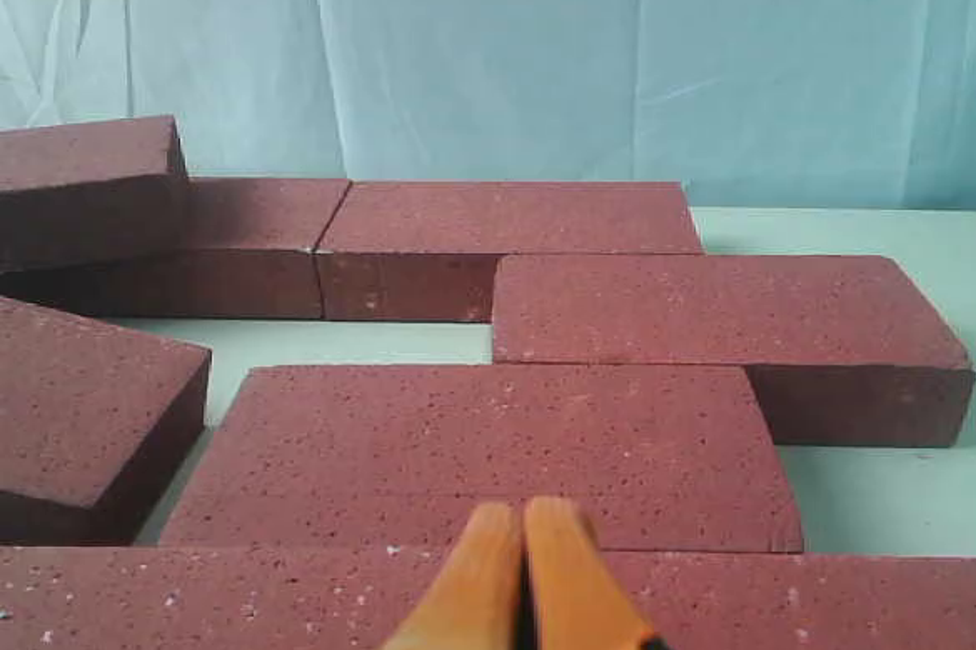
**Question:** How far apart are the jaw tips and the brick located at (851, 360) in mm? Tell me briefly.
**Answer:** Roughly 321 mm.

